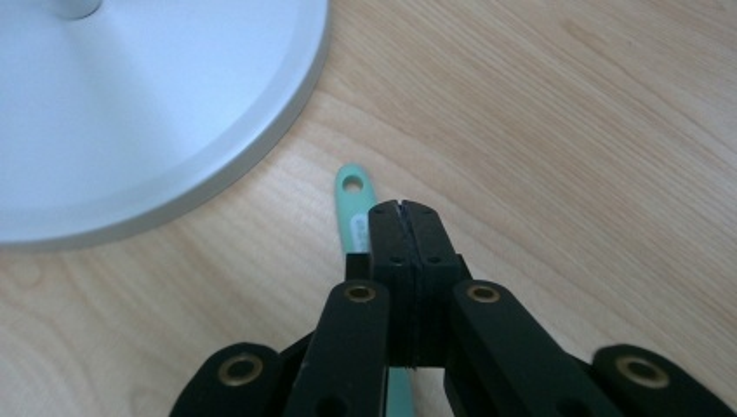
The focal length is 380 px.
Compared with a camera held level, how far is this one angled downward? about 71°
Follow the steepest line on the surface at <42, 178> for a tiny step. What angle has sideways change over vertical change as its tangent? about 88°
